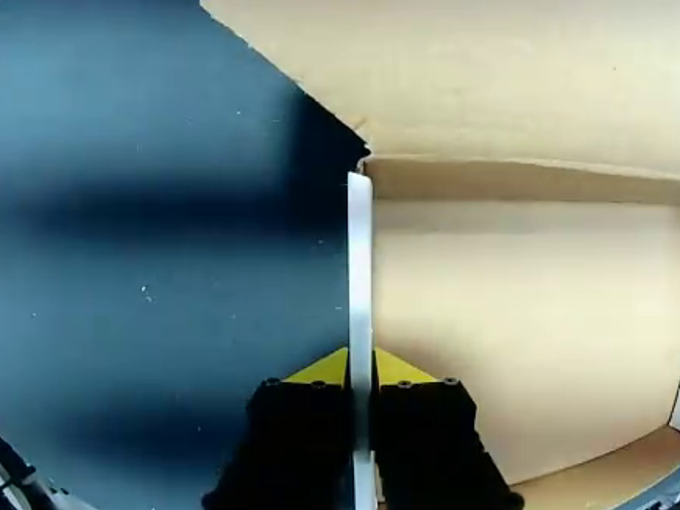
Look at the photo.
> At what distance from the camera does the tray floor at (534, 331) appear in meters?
0.108
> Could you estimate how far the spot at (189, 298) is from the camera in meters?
0.121
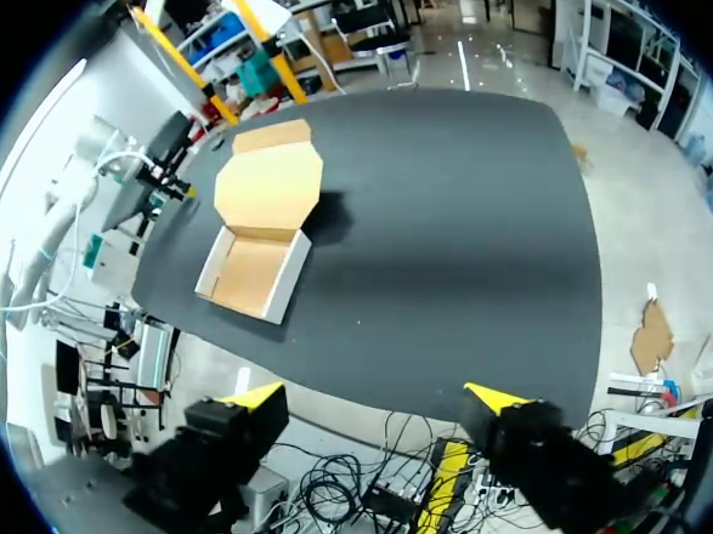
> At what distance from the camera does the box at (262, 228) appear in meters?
0.414
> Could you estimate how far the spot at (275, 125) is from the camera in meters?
0.374
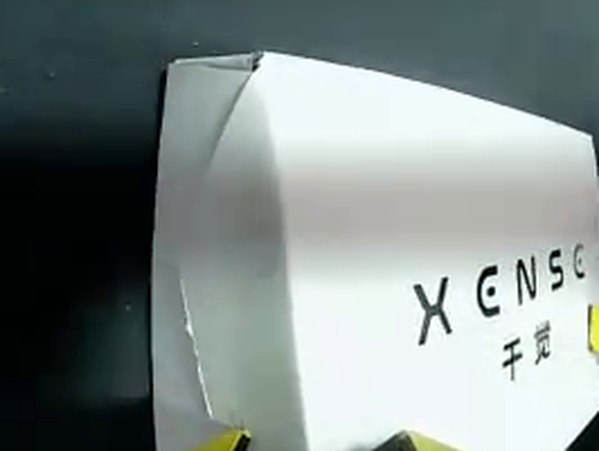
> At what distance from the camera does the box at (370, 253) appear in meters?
0.107
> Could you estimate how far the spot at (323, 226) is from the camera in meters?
0.101
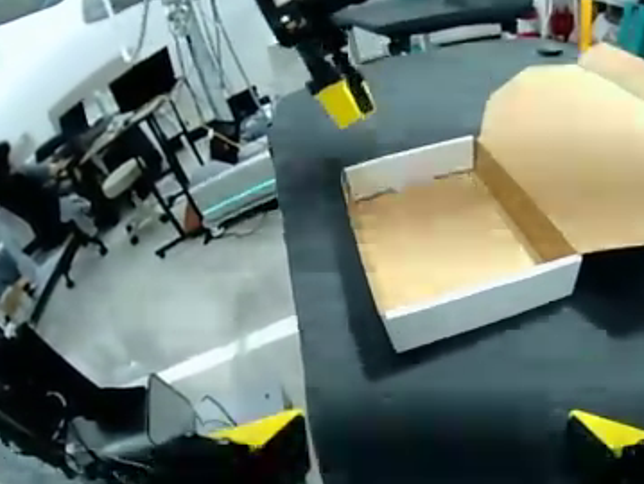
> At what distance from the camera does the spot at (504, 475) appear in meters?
0.168
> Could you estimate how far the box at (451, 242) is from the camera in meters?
0.315
